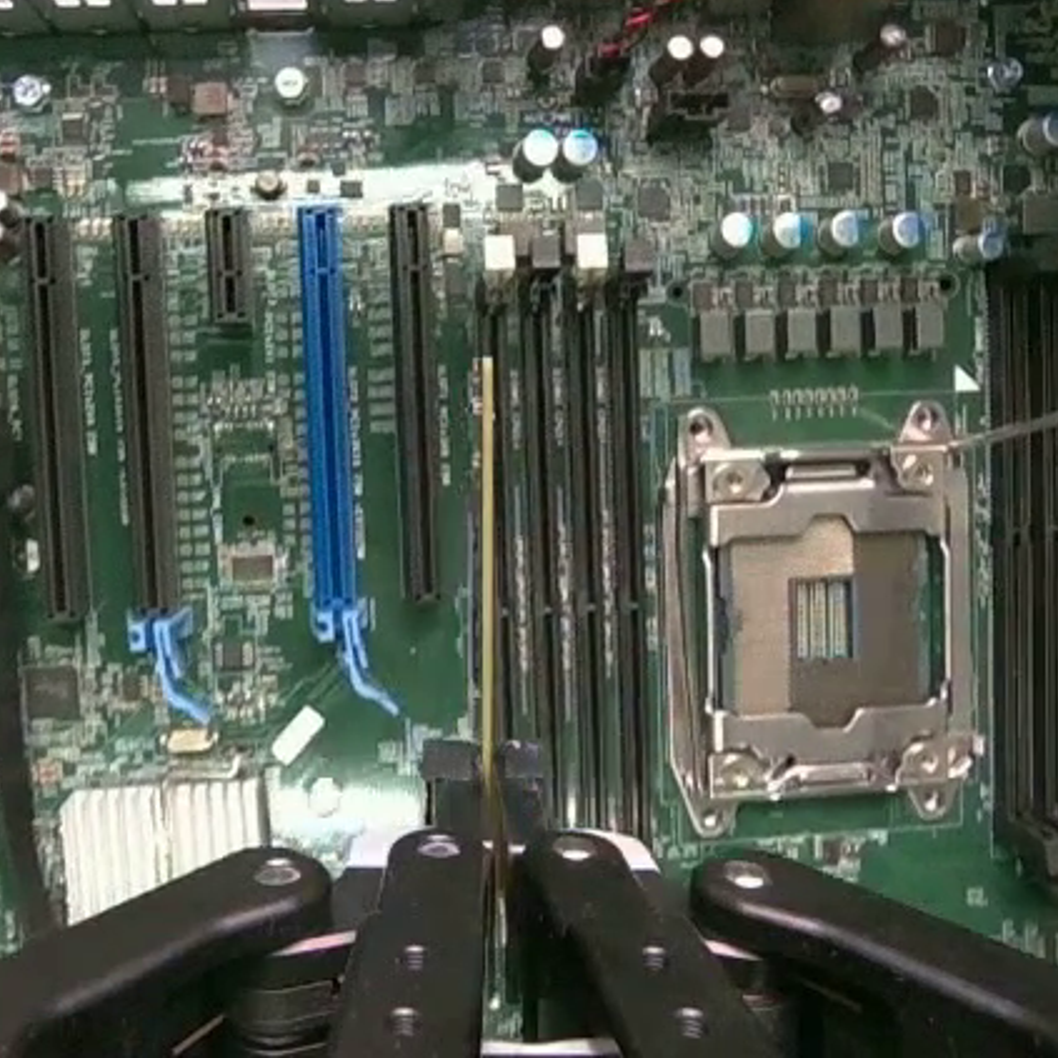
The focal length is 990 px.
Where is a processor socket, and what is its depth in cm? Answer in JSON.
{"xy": [814, 564], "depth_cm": 23.4}
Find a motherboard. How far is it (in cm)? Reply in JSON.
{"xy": [281, 293], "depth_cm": 22.6}
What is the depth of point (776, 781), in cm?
23.4
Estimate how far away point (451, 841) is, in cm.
11.3
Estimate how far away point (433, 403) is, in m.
0.223
